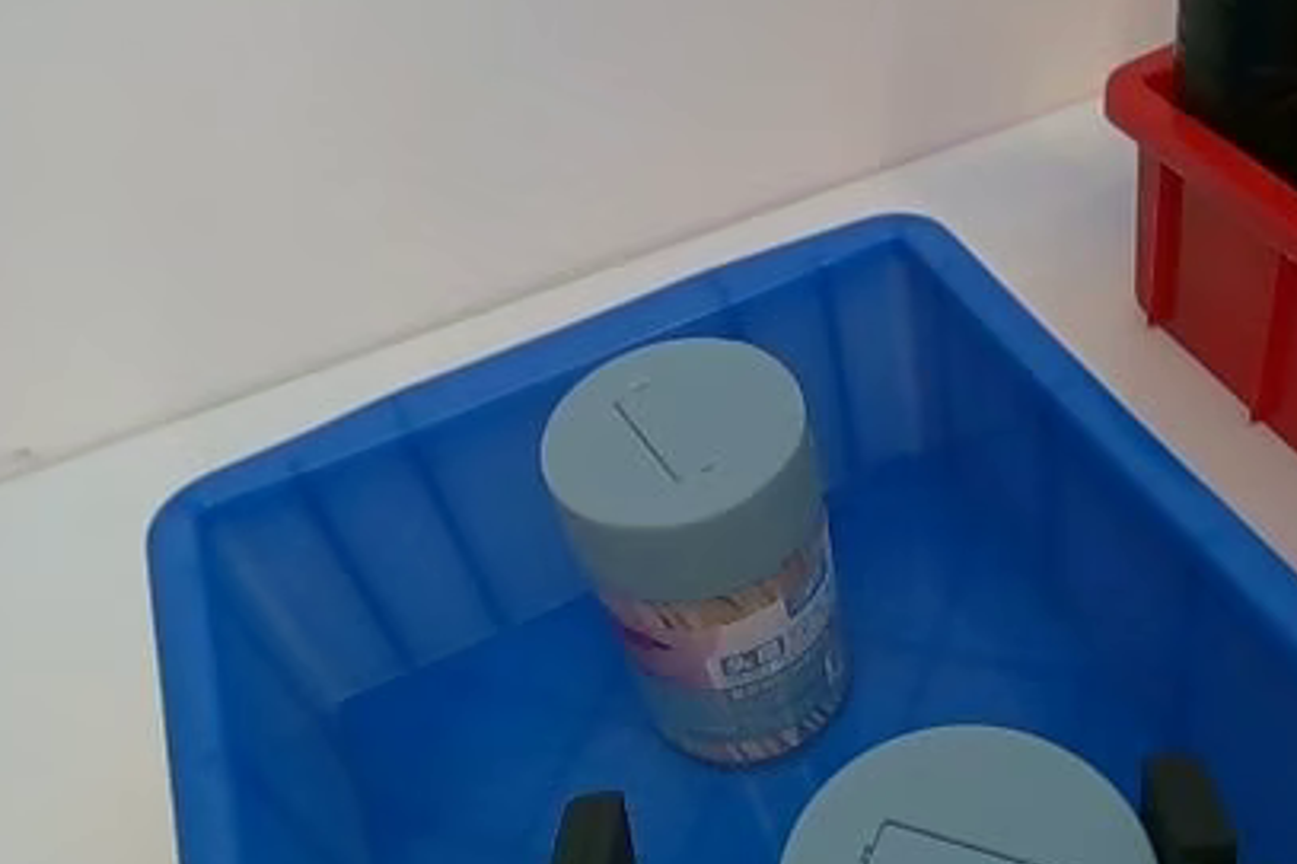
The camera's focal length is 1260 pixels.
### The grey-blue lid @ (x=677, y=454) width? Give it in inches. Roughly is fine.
approx. 2 inches

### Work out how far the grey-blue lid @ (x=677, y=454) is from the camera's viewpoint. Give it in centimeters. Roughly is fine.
approx. 22 centimeters

